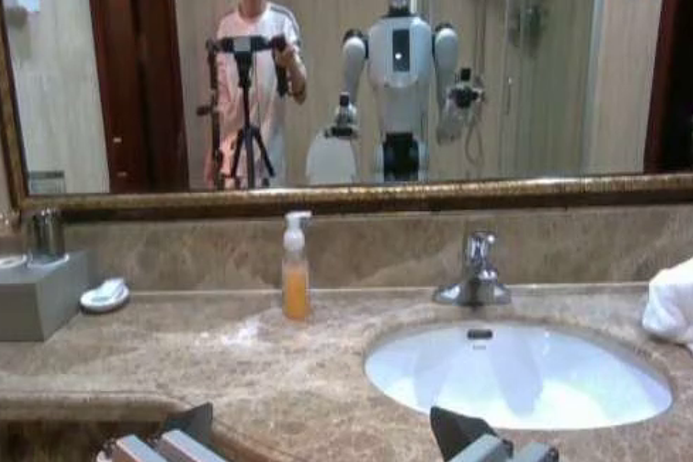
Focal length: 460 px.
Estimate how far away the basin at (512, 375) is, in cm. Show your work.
Physical size ≈ 43.7 cm
Endpoints: (367, 375), (661, 375)
Size in pixels = 661 − 367 = 294 px
Distance from the camera = focal length × physical size / size in pixels = 460 × 43.7 / 294 = 68.4 cm
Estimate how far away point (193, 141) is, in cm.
229.7
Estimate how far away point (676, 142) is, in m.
1.811
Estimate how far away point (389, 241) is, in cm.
94.2
